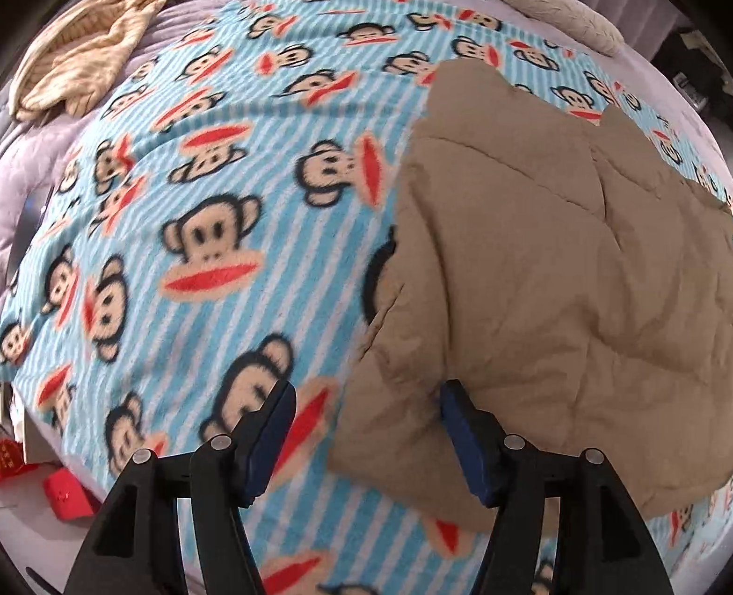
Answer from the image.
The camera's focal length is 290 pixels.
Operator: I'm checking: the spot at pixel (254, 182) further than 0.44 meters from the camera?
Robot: Nope.
